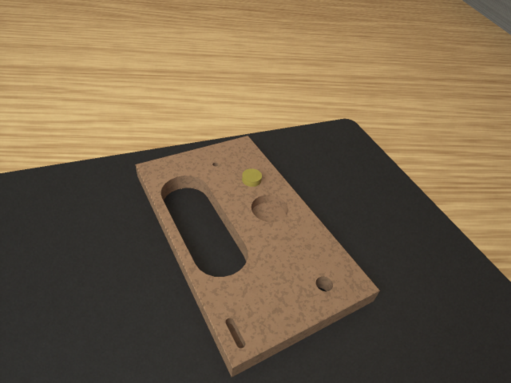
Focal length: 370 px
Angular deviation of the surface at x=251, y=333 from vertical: 90 degrees
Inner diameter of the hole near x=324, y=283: 13 millimeters
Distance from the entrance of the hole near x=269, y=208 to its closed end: 10 millimeters
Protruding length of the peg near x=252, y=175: 6 millimeters
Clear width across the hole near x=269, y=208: 32 millimeters
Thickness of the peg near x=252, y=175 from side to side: 18 millimeters
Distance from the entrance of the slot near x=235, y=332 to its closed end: 8 millimeters
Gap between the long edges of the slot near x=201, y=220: 42 millimeters
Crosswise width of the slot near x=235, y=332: 6 millimeters
